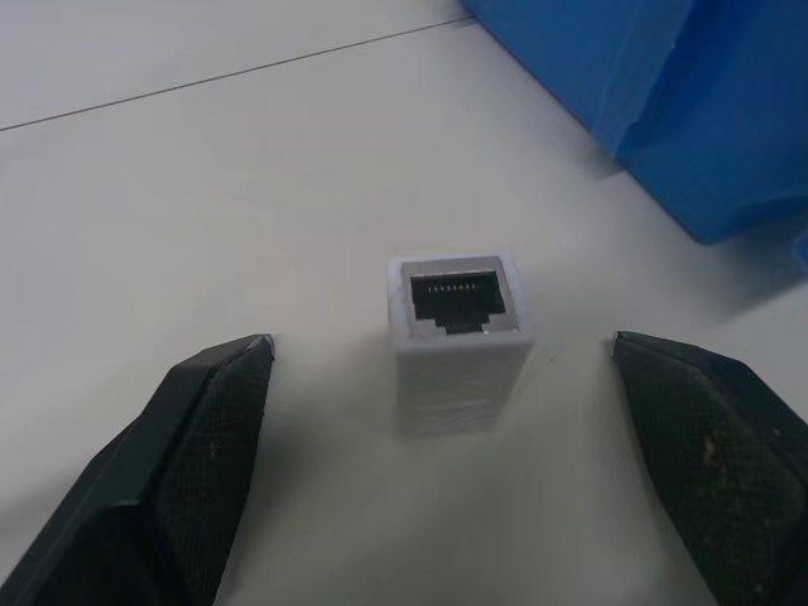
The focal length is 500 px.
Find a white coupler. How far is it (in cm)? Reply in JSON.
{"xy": [456, 340], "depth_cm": 7.5}
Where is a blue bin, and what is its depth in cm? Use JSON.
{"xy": [655, 101], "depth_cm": 11.1}
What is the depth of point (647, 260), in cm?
12.1
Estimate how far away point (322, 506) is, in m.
0.09
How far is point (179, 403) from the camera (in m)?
0.07
